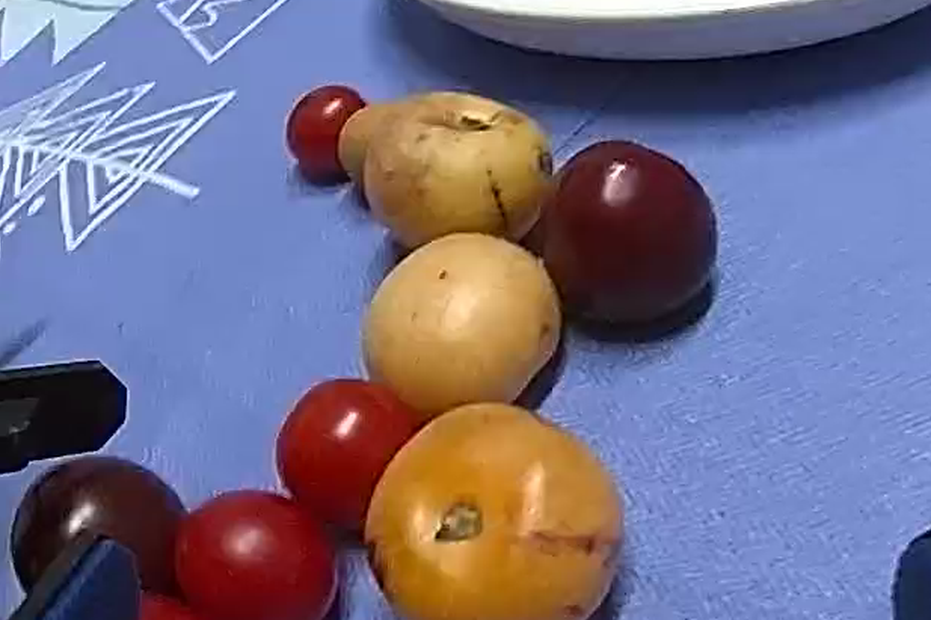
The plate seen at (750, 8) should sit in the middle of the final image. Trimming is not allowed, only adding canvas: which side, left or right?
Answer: right
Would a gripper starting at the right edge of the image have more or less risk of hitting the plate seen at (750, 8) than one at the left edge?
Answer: more
